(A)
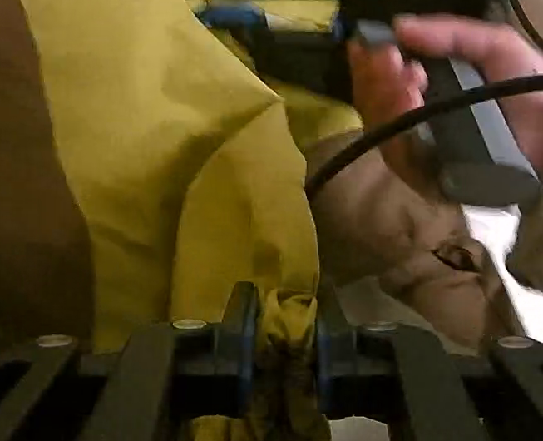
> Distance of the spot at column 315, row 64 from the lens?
Looking through the camera, the spot at column 315, row 64 is about 28.9 centimetres away.
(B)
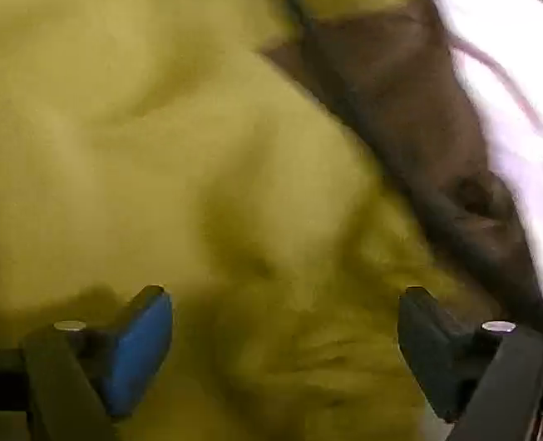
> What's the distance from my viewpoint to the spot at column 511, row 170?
The distance from the camera to the spot at column 511, row 170 is 35.0 centimetres.
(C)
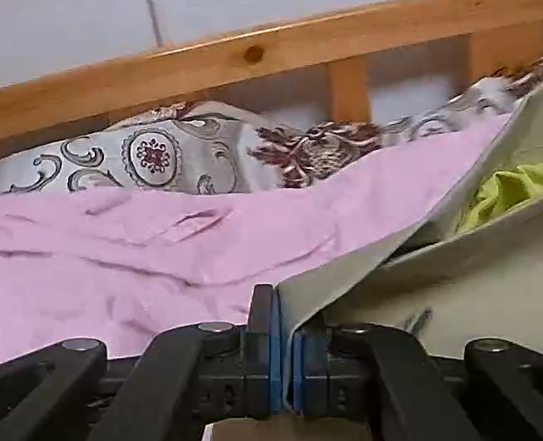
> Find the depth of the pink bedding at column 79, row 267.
The distance from the camera to the pink bedding at column 79, row 267 comes out to 44.6 centimetres.
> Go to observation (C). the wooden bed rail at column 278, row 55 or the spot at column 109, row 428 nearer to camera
Between the wooden bed rail at column 278, row 55 and the spot at column 109, row 428, the one that comes first in depth is the spot at column 109, row 428.
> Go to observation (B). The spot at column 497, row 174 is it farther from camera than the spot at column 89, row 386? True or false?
true
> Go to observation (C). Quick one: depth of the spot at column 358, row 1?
The range from the camera to the spot at column 358, row 1 is 72.2 centimetres.
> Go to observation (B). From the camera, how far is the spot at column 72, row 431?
The depth of the spot at column 72, row 431 is 7.2 centimetres.
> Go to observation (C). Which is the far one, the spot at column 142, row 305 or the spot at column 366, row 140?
Of the spot at column 142, row 305 and the spot at column 366, row 140, the one with the larger depth is the spot at column 366, row 140.
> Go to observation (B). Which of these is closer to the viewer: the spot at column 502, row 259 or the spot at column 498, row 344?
Between the spot at column 502, row 259 and the spot at column 498, row 344, the one closer to the camera is the spot at column 498, row 344.
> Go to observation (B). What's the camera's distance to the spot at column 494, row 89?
Looking through the camera, the spot at column 494, row 89 is about 37.0 centimetres away.
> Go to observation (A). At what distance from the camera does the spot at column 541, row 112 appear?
The spot at column 541, row 112 appears at a camera distance of 25.9 centimetres.
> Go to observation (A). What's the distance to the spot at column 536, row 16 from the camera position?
The spot at column 536, row 16 has a depth from the camera of 72.0 centimetres.
